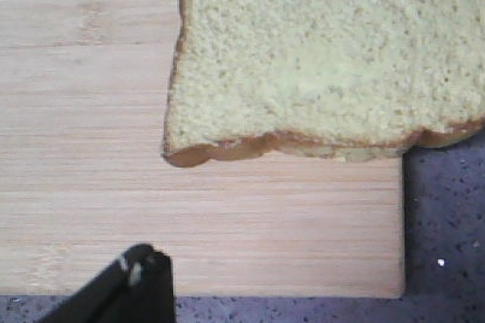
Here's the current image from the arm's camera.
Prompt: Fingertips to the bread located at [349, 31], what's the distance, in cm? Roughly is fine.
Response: 14 cm.

